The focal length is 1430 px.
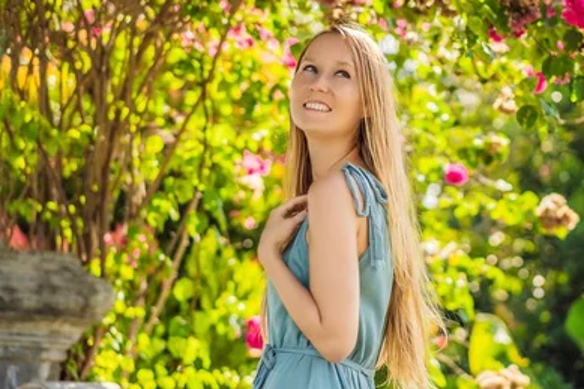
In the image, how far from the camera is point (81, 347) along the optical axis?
5.30 m

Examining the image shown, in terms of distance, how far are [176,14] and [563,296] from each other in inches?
426

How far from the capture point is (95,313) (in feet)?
14.9

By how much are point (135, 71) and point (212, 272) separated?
73.5 inches

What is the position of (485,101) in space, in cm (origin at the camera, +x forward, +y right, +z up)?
(1698, 231, 111)

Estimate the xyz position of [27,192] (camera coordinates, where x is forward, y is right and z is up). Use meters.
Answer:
(5.35, -0.98, 0.01)

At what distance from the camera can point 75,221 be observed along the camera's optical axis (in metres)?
5.15

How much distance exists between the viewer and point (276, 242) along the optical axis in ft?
9.24

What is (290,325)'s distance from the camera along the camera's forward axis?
2.79 m

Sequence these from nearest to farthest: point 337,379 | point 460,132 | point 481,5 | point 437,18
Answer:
point 337,379 < point 481,5 < point 437,18 < point 460,132

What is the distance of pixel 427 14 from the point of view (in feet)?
15.2

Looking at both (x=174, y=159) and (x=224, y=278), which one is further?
(x=224, y=278)

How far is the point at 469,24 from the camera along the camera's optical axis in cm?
409

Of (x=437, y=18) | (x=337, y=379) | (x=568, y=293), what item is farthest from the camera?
(x=568, y=293)

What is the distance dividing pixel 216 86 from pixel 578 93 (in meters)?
2.02

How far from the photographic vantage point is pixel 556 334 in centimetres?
1467

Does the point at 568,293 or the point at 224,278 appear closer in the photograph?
the point at 224,278

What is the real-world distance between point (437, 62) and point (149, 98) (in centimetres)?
109

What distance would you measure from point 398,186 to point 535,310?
41.1ft

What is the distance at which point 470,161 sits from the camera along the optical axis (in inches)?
239

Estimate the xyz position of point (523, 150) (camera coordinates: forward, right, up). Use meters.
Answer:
(16.35, 2.66, 0.50)

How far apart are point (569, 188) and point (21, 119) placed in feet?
38.2

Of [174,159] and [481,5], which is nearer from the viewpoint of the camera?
[481,5]
